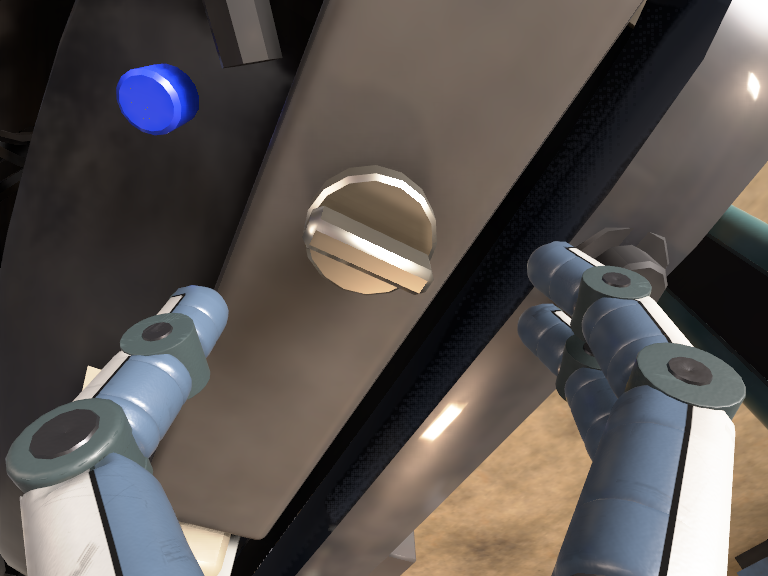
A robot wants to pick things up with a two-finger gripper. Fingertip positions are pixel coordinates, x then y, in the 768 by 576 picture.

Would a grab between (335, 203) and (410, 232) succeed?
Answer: No

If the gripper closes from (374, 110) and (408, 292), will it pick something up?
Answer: Yes

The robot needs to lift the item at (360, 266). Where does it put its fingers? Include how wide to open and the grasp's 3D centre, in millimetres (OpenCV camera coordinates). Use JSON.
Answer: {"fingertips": [[275, 173], [460, 259]], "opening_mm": 83, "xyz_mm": [-4, -28, 174]}

